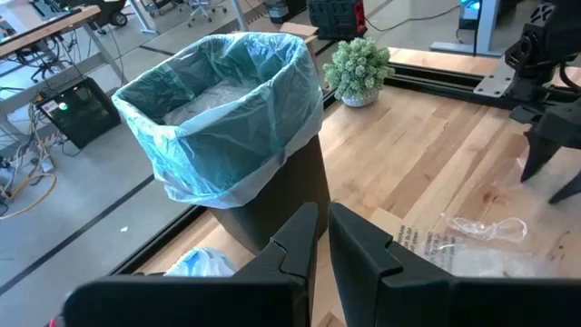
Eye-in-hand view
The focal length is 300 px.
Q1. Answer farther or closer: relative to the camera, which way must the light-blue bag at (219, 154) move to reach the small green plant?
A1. Farther.

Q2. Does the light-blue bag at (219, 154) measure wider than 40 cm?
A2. No.

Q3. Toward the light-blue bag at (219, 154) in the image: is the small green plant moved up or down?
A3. Down.

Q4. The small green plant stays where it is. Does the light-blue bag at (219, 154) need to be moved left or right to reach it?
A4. Right.

